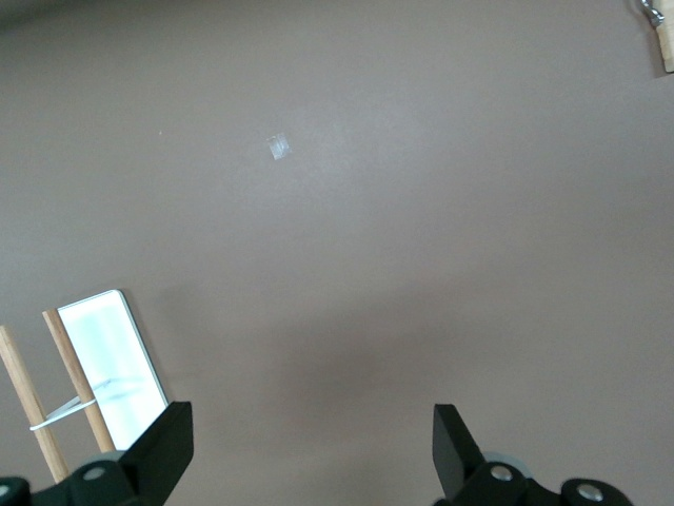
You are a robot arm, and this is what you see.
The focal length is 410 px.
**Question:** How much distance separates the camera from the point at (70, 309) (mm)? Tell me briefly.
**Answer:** The camera is separated from the point at (70, 309) by 566 mm.

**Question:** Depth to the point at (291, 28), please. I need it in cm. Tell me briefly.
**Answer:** The camera is separated from the point at (291, 28) by 52.8 cm.

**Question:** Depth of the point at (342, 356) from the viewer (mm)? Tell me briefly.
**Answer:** The range from the camera to the point at (342, 356) is 570 mm.

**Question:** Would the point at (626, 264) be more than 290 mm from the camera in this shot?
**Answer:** yes

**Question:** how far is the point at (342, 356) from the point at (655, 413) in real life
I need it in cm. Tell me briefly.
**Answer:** The distance separating the point at (655, 413) and the point at (342, 356) is roughly 44.5 cm.

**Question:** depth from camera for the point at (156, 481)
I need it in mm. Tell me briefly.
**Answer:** The distance between the lens and the point at (156, 481) is 121 mm.

